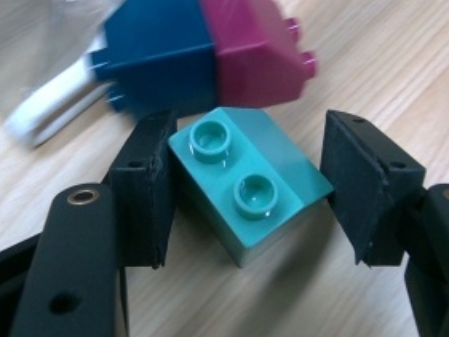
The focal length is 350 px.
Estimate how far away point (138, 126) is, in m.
0.089
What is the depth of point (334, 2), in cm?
14.2
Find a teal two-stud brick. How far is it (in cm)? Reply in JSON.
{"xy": [254, 181], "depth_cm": 7.8}
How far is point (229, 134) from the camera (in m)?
0.080
